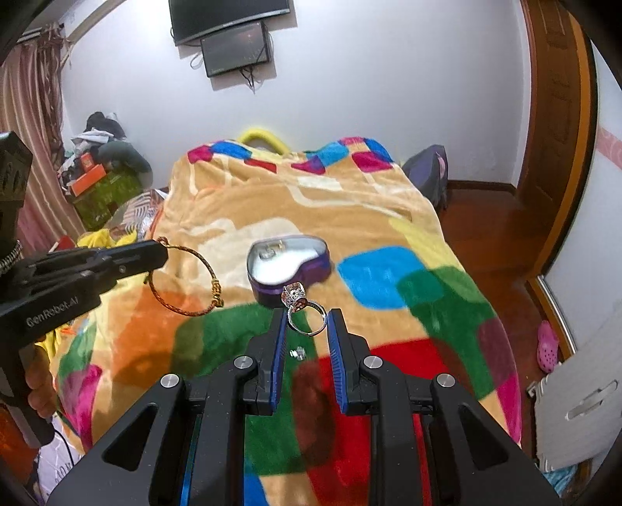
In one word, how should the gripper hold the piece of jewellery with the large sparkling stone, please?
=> Gently
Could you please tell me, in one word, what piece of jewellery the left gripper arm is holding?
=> Bracelet
does the box @ <292, 269> exceed 50 cm in distance from the camera
Format: JSON
=> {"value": false}
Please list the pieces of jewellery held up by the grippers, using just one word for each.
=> Bracelet, ring
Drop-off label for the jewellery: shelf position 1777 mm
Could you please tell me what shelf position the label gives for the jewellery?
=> The label gives a shelf position of 1777 mm.
